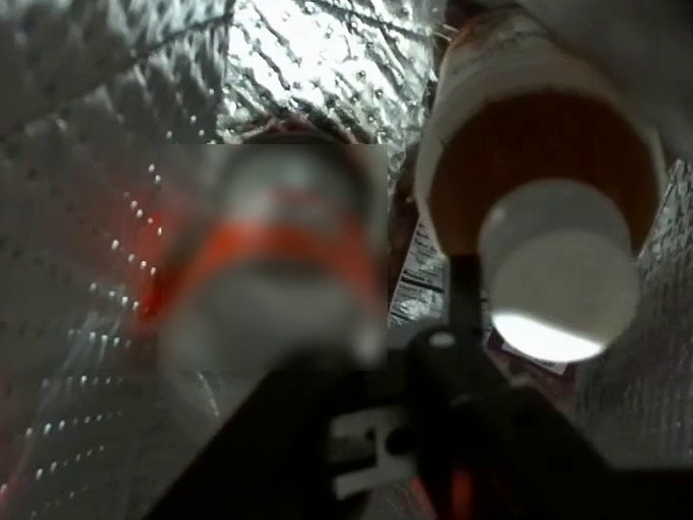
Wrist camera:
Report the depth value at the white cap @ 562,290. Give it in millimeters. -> 149mm.
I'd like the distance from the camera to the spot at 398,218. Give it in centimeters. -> 36.4cm.
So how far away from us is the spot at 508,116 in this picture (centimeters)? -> 17.6cm.
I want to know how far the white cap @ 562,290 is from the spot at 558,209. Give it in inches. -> 0.7in.
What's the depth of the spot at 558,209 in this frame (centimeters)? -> 15.2cm.
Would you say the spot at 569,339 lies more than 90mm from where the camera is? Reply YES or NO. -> YES.
